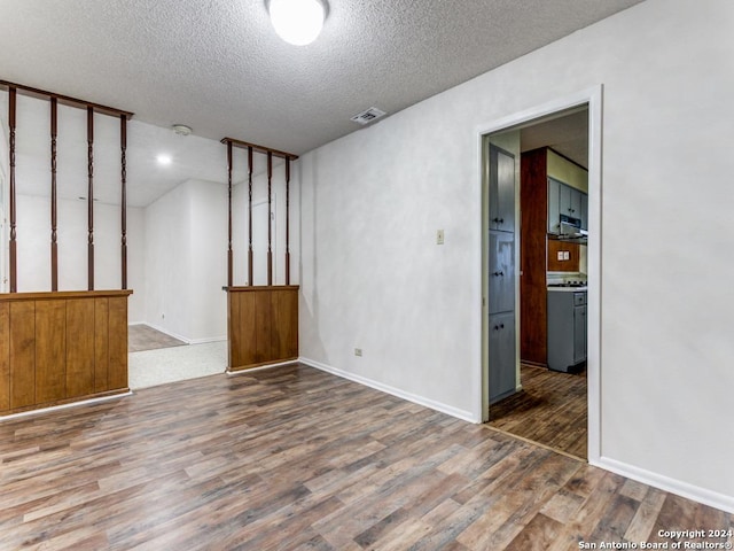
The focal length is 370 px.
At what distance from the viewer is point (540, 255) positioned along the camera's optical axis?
14.5 ft

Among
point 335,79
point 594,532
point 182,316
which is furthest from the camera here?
point 182,316

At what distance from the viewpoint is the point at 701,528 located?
1632 mm

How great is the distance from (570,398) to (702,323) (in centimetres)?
172

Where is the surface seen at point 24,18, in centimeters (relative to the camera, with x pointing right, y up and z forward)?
(-199, 149, 215)

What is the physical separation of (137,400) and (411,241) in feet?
9.30

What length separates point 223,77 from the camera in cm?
279

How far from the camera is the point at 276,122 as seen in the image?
3654mm

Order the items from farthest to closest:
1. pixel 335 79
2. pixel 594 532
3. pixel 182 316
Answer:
pixel 182 316 → pixel 335 79 → pixel 594 532

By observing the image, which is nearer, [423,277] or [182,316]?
[423,277]

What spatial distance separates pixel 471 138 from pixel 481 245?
0.82 m

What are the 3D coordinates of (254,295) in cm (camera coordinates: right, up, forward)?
(-134, -24, 438)

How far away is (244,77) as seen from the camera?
2.79 m

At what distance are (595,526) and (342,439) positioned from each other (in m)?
1.47

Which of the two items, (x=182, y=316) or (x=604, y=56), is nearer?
(x=604, y=56)

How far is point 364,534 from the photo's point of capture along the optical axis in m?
1.61

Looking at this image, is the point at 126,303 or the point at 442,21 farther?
the point at 126,303

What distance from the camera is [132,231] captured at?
806cm

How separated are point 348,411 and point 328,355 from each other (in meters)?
1.33

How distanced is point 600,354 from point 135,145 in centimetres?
507

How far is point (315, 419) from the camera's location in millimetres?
2852

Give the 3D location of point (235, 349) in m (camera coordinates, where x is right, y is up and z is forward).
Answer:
(-1.50, -0.84, 4.21)

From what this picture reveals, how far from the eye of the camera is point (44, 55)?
98.8 inches
